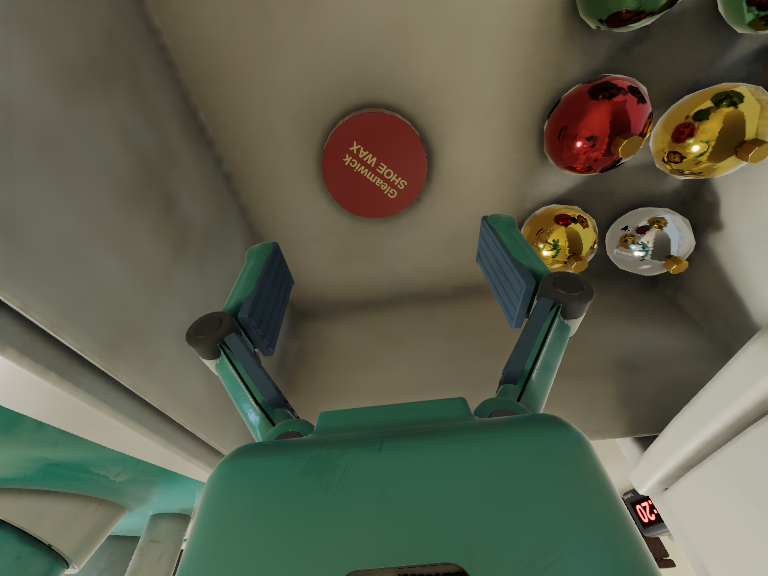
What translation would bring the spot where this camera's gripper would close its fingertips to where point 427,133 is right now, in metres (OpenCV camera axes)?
(0.031, -0.090, 0.068)

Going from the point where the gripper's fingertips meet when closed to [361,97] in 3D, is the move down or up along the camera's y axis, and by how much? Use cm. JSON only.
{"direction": "up", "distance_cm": 10.4}

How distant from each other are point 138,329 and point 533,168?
261mm

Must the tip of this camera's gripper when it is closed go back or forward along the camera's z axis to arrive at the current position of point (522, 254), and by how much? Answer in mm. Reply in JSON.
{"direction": "back", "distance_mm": 30}

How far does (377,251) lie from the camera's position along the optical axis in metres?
0.269

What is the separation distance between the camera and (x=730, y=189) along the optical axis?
0.716 ft

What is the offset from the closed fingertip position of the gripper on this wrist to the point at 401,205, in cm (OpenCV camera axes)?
(1.4, -4.4, 8.0)

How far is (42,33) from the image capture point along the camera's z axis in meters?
0.104

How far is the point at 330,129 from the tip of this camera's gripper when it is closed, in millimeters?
116

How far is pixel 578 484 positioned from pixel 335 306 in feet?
0.914

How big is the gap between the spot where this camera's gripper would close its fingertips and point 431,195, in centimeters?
12.1

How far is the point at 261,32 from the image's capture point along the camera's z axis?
16.4cm

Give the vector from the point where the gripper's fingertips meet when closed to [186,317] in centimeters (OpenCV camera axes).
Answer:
(-10.2, 3.1, 2.0)

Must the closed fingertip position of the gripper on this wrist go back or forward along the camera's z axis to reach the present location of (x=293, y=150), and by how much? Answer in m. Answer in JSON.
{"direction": "forward", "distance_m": 0.071}

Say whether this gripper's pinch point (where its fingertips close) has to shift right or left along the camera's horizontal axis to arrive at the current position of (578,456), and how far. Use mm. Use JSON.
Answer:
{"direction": "right", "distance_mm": 32}

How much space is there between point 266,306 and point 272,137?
0.142 metres

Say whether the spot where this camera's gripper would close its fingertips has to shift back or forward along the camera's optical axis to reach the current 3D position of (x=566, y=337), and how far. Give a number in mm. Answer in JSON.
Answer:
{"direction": "back", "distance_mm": 45}

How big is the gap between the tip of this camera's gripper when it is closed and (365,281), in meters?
0.158

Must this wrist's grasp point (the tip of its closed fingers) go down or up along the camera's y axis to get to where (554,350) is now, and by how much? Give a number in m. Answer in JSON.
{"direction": "down", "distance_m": 0.033}

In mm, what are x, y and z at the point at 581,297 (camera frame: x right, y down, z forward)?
(58, 3, 88)
